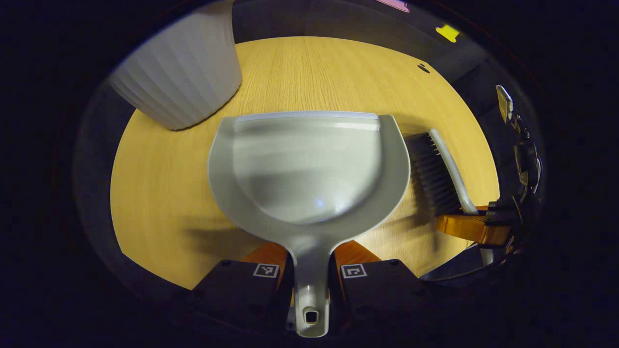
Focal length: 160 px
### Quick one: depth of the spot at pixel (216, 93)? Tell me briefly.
Somewhere near 13.6 cm.

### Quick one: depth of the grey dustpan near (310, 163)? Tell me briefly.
Somewhere near 15.2 cm.

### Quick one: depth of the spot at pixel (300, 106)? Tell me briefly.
Somewhere near 16.9 cm.

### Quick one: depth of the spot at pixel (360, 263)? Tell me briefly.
Somewhere near 8.0 cm.

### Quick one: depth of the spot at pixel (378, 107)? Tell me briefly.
Somewhere near 17.4 cm.

